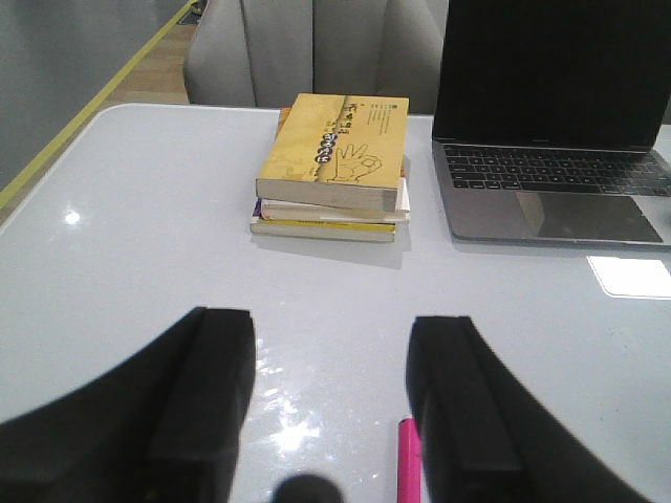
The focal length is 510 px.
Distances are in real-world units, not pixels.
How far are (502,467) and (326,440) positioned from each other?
32.7cm

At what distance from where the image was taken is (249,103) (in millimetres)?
998

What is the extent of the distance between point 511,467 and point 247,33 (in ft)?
3.278

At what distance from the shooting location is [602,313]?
476 millimetres

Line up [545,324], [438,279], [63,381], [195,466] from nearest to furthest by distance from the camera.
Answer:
[195,466] < [63,381] < [545,324] < [438,279]

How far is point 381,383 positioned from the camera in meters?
0.411

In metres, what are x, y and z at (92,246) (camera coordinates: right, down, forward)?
(-0.249, 0.019, 0.529)

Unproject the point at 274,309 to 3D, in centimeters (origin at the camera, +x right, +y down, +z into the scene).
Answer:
(-5.7, 7.4, 46.9)

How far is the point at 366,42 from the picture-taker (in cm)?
99.1

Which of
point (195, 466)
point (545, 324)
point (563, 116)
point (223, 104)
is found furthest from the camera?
point (223, 104)

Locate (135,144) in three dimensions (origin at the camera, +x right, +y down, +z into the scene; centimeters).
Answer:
(-27.0, -11.3, 69.5)

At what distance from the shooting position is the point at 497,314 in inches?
18.58

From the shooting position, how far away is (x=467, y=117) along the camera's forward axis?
2.268ft

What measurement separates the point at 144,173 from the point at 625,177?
1.961ft

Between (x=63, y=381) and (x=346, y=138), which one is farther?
(x=346, y=138)

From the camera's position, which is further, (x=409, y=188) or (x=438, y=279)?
(x=409, y=188)

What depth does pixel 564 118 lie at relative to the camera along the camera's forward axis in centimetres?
68.9

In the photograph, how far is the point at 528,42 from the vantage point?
643 mm

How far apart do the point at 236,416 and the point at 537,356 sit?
403 millimetres

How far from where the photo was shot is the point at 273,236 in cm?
55.2

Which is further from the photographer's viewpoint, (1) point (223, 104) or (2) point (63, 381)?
(1) point (223, 104)

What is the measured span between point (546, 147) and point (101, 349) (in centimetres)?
58.9

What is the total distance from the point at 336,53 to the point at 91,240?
648 millimetres
